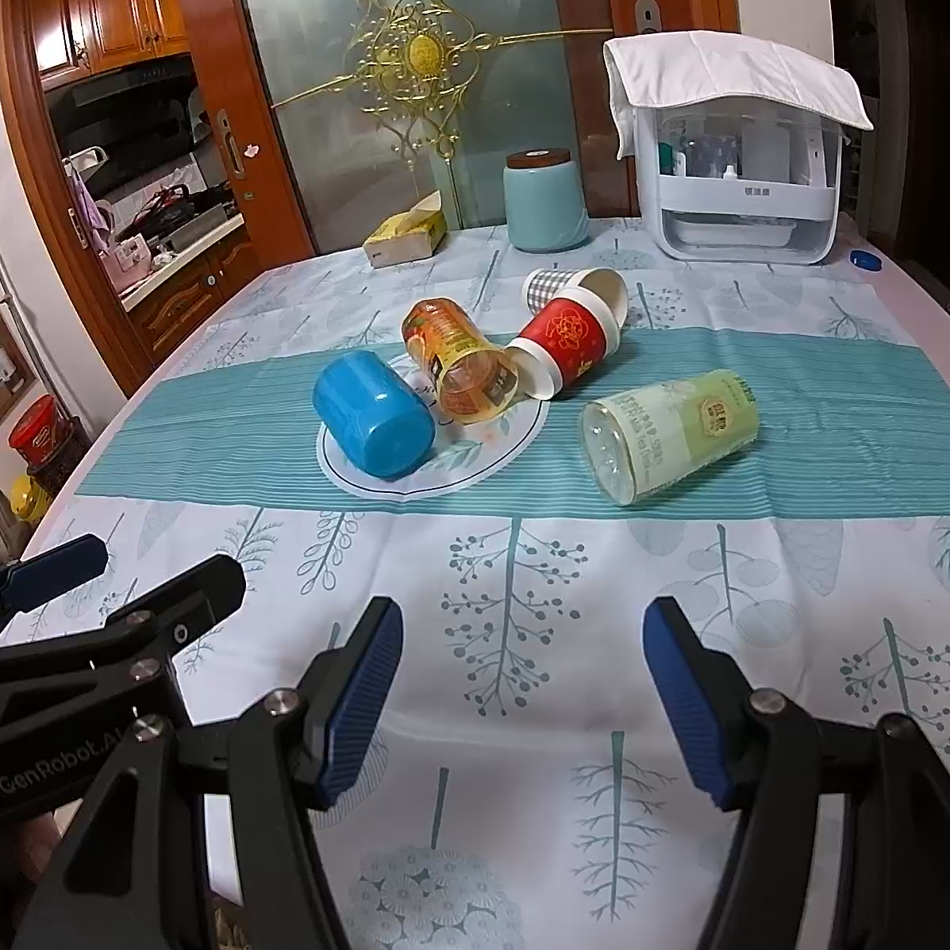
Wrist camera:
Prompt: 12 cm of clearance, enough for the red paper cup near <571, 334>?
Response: Yep.

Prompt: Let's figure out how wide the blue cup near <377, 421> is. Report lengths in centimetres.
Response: 6.6 cm or so.

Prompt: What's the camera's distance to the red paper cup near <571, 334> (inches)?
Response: 14.0 in or so.

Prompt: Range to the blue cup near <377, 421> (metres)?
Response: The depth is 0.316 m.

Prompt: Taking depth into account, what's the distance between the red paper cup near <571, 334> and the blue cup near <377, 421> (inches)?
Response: Just about 6.2 in.

